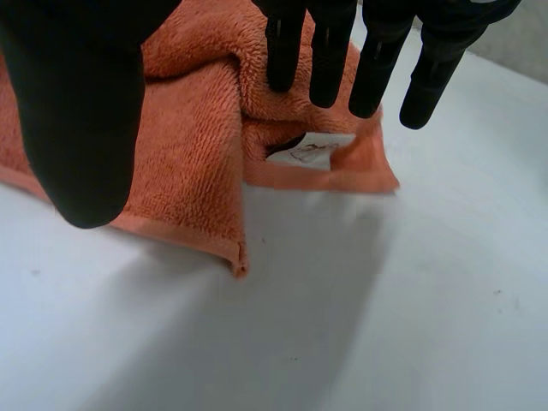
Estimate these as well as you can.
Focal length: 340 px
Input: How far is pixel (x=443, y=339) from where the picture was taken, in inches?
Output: 6.2
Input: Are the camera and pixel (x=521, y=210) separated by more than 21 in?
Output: No
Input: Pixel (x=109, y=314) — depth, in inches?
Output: 5.4
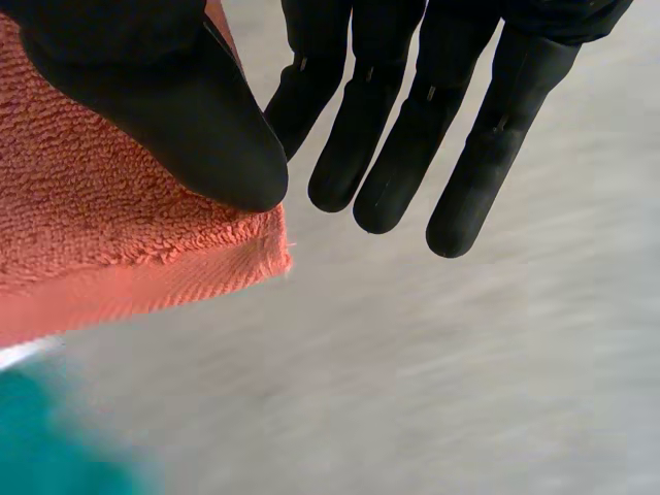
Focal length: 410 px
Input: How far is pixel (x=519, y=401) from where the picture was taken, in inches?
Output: 27.8
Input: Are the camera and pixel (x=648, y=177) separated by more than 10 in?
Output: Yes
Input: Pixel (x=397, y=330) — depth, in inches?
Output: 25.0
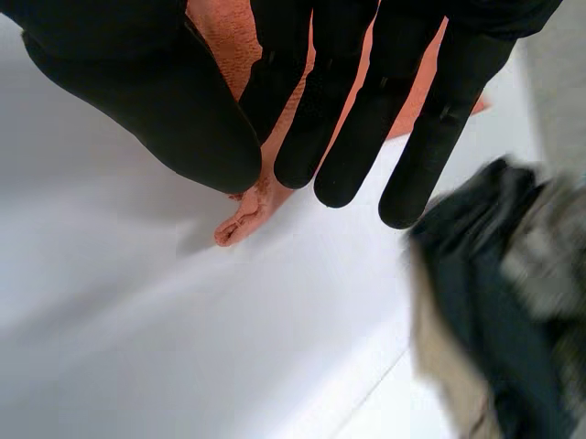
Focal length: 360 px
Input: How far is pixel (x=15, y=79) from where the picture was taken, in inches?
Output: 5.5
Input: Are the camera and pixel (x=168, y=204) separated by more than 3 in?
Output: Yes
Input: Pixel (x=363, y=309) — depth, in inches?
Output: 10.3
